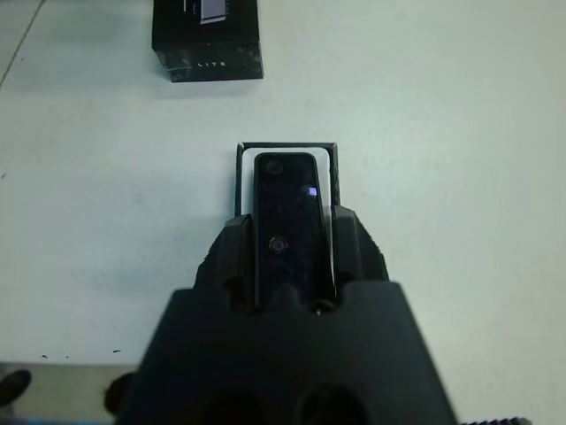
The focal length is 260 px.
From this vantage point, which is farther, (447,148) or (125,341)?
(447,148)

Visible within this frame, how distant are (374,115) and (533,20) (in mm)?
146

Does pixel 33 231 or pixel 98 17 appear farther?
pixel 98 17

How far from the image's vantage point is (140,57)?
0.525 feet

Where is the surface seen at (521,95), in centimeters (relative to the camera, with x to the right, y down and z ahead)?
(14.7, -8.5, 16.5)

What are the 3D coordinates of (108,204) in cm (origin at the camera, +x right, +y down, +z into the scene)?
(-10.1, -1.3, 14.4)

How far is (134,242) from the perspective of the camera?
14.1 cm

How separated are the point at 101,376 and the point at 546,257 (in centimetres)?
24.9

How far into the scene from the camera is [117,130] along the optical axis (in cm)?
15.1

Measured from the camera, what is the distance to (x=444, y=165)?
0.510 ft

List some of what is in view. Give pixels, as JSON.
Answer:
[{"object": "pale strip", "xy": [213, 10]}]

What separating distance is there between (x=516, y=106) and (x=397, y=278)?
0.447 ft

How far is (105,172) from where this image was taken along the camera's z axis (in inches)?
5.79

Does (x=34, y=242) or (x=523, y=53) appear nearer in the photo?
(x=34, y=242)

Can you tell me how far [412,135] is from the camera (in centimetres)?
15.8

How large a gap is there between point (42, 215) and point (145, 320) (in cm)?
8.3

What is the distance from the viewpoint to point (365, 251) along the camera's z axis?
3.42 inches

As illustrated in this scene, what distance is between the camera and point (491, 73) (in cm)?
16.7
